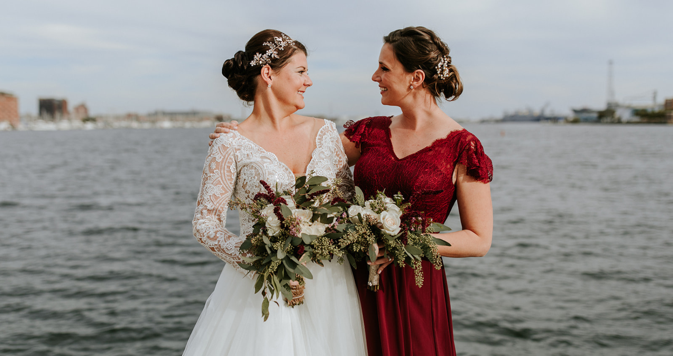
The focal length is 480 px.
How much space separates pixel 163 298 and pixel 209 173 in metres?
6.95

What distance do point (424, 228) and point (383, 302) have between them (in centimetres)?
65

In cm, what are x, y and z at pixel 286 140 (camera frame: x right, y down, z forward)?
(-33, -25, 317)

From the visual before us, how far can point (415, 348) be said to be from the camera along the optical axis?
114 inches

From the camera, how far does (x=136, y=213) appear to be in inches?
656

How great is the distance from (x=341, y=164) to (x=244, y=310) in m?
1.16

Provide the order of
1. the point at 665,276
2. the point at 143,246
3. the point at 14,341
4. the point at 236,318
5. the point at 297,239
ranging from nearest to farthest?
the point at 297,239
the point at 236,318
the point at 14,341
the point at 665,276
the point at 143,246

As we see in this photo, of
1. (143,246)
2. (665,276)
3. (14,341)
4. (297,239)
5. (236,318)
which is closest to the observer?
(297,239)

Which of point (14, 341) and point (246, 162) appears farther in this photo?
point (14, 341)

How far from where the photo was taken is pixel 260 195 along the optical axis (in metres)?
2.40

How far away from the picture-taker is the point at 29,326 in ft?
25.9

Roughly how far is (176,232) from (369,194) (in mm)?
11899

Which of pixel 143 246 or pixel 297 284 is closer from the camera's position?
pixel 297 284

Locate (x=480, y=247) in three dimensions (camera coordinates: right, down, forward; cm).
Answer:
(85, 41, 284)

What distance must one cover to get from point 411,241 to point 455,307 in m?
6.64

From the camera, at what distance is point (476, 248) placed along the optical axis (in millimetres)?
2834

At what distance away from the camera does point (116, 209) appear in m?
17.6

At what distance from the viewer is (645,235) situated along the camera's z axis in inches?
523

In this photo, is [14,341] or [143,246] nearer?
[14,341]

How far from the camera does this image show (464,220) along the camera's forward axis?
2.89 meters

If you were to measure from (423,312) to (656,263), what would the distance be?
405 inches

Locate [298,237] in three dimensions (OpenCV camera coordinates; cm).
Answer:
(-18, 28, 228)

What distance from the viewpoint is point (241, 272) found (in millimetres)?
2891
